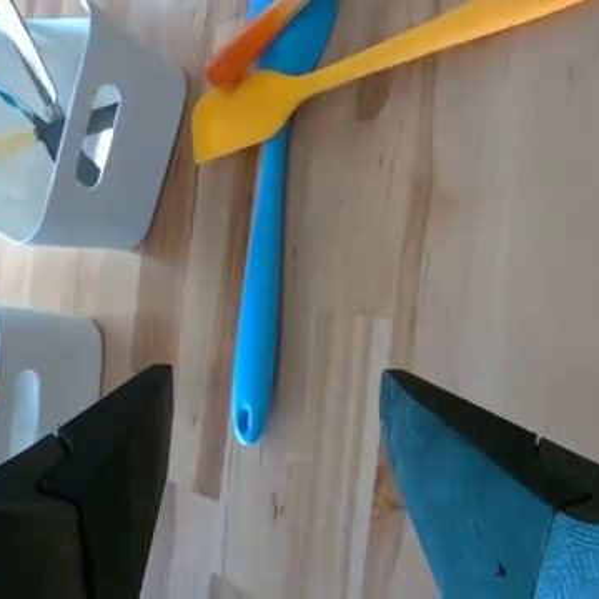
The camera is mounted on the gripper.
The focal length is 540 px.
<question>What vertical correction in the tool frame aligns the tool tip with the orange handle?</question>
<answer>up by 0.077 metres</answer>
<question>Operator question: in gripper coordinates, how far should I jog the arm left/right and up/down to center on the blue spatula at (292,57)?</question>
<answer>right by 0.024 metres / up by 0.080 metres</answer>
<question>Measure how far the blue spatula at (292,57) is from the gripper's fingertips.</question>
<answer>0.220 metres</answer>
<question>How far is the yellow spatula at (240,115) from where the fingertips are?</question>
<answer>0.211 metres</answer>
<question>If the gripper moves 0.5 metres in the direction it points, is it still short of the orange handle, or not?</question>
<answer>no</answer>
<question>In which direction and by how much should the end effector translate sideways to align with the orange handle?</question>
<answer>left by 0.008 metres</answer>
